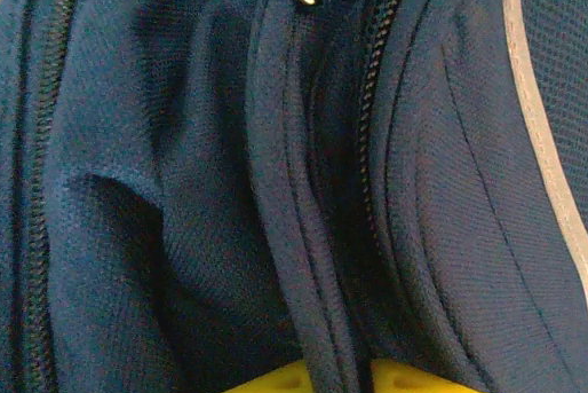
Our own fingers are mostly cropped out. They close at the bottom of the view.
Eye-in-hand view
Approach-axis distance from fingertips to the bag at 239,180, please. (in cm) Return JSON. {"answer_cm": 1.8}
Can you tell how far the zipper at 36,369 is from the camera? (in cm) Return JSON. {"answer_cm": 9.4}
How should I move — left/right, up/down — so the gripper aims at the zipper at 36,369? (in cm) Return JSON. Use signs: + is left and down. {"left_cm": 6.6, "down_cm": -0.2}
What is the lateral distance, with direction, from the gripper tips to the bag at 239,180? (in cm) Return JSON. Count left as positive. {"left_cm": 2.3}
